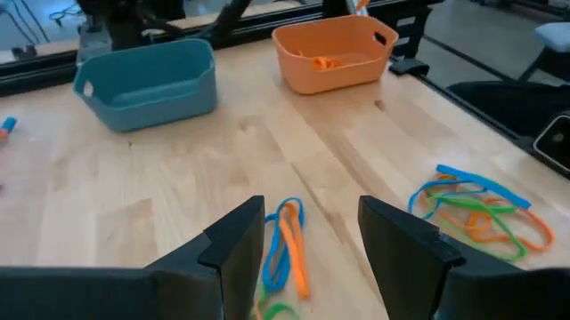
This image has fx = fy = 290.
I'd like to know the width of the teal basket at (145, 85). In m, please.
0.141 m
The orange plastic basket at (333, 56) and the teal basket at (145, 85): distance? In m, please.
0.276 m
